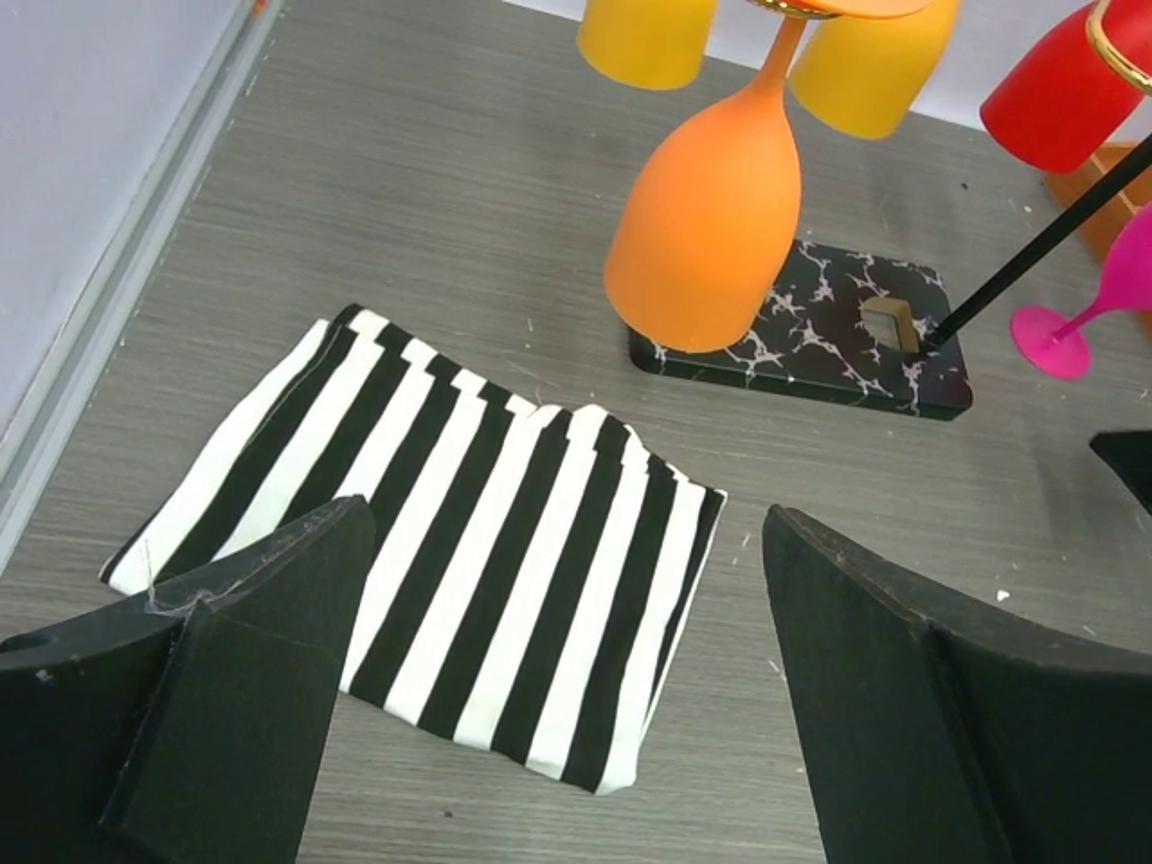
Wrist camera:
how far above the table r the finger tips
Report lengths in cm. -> 25.7
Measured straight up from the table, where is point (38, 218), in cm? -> 2.3
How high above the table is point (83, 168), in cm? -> 1.5
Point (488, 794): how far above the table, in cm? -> 0.0
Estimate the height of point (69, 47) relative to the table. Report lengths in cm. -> 7.4
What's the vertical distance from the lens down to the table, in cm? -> 39.5
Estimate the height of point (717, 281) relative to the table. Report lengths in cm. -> 17.4
